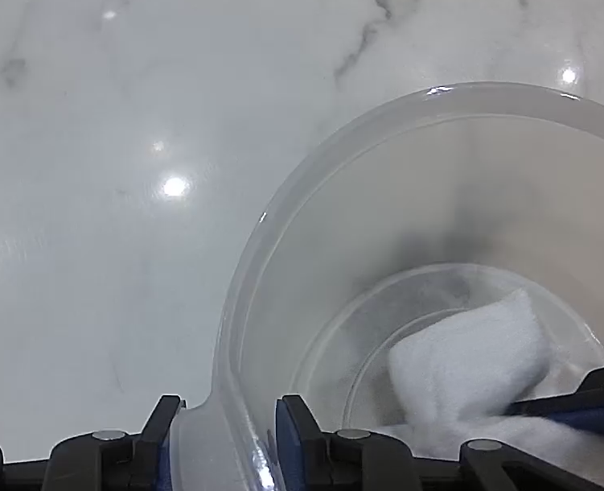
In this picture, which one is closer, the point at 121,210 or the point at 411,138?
the point at 411,138

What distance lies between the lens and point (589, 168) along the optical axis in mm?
175

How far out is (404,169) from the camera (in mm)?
176

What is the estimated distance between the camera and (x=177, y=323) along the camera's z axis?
0.196m

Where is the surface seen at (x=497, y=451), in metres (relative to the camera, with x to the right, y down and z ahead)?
(0.034, 0.034, 0.093)

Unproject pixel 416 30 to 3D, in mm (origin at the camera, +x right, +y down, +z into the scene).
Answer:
(57, -104, 276)

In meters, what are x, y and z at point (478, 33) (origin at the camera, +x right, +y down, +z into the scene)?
(0.090, -0.106, 0.279)

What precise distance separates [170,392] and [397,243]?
8.8 cm

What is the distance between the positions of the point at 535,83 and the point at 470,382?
17.7cm

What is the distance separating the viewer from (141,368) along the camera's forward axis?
18.7cm

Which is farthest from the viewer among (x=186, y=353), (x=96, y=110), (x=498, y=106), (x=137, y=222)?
(x=96, y=110)

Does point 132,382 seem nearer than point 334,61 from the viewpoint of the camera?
Yes

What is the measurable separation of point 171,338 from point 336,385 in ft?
0.184

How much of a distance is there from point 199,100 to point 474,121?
4.76 inches

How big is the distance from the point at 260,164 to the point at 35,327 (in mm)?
104

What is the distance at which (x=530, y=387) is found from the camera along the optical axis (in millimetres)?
151

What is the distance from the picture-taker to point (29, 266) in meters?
0.202

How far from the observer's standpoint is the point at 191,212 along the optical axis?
21.7 cm

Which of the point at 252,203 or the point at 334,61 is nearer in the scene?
the point at 252,203

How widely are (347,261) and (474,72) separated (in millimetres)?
132

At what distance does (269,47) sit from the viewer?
0.262m

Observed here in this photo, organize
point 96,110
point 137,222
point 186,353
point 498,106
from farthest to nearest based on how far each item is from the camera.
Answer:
point 96,110 > point 137,222 > point 186,353 > point 498,106

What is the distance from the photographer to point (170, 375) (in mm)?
187
